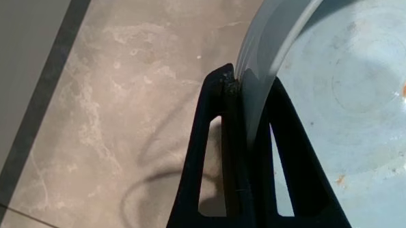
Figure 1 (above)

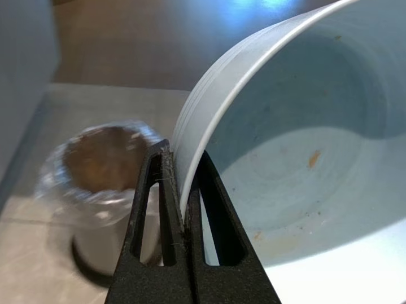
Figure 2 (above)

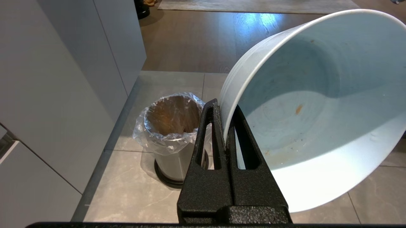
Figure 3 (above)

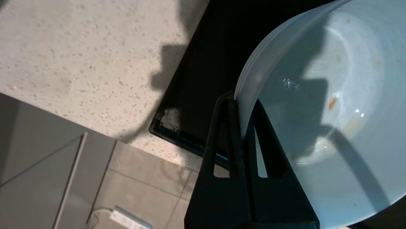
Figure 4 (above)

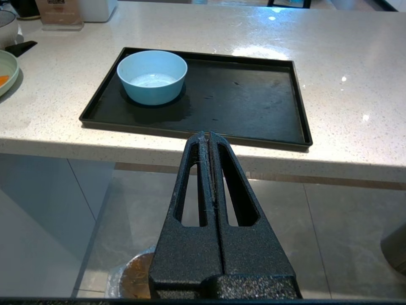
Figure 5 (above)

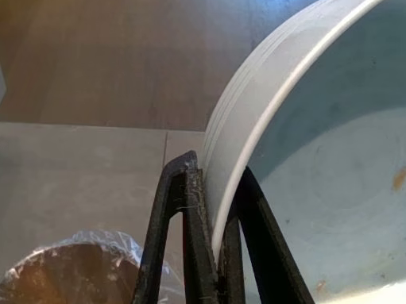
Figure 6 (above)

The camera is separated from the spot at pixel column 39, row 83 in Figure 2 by 40.8 inches.
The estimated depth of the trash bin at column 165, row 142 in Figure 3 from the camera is 23.6 inches.
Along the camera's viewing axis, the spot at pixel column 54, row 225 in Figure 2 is 34.6 inches out.
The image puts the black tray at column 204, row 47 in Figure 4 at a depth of 9.2 inches.
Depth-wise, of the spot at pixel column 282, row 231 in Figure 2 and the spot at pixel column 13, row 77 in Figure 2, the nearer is the spot at pixel column 282, row 231 in Figure 2.
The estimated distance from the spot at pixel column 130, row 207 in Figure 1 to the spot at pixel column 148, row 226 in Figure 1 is 1.5 inches.
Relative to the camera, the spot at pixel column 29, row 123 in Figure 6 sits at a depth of 45.9 inches.
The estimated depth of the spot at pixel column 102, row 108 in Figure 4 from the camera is 10.3 inches.
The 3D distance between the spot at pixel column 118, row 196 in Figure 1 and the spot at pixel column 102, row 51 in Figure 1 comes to 8.8 inches.
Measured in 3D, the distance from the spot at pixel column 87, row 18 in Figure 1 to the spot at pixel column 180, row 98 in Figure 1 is 7.6 inches.
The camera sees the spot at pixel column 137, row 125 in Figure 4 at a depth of 10.4 inches.
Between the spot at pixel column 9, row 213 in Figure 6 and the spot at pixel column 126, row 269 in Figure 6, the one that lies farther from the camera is the spot at pixel column 9, row 213 in Figure 6.
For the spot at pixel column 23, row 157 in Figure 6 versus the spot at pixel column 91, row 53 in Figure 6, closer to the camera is the spot at pixel column 23, row 157 in Figure 6.
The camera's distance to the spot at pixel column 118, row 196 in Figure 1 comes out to 26.1 inches.
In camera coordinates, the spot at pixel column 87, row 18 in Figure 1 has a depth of 27.3 inches.
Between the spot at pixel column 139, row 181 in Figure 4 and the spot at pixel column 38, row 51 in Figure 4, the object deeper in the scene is the spot at pixel column 139, row 181 in Figure 4.
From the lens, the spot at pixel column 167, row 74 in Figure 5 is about 20.5 inches away.
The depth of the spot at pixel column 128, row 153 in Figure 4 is 46.5 inches.
